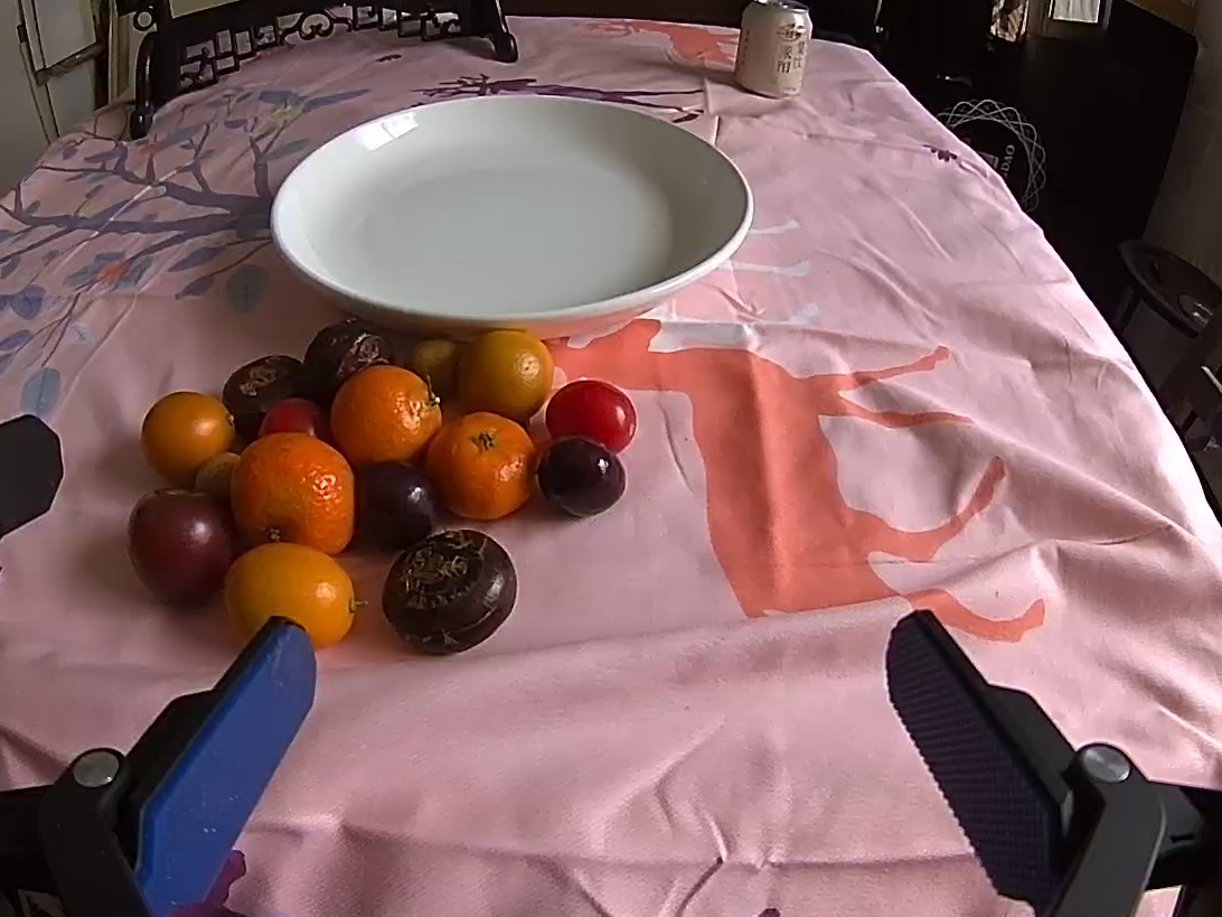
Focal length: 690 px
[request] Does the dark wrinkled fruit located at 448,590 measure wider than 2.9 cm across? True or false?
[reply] True.
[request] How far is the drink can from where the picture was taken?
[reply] 52.2 cm.
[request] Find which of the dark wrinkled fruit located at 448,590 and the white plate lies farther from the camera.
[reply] The white plate.
